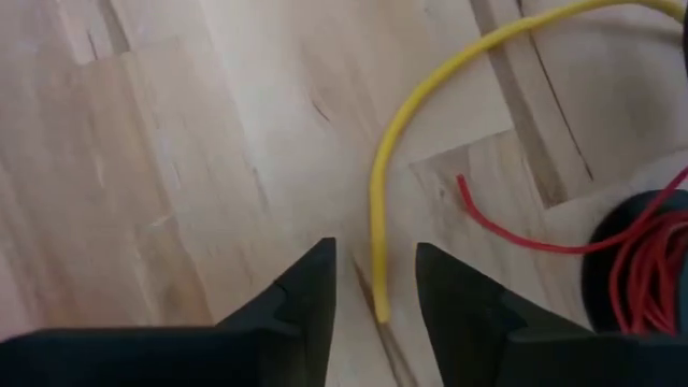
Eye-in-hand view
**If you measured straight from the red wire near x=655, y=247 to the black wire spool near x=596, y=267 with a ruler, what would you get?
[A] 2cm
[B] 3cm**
[A]

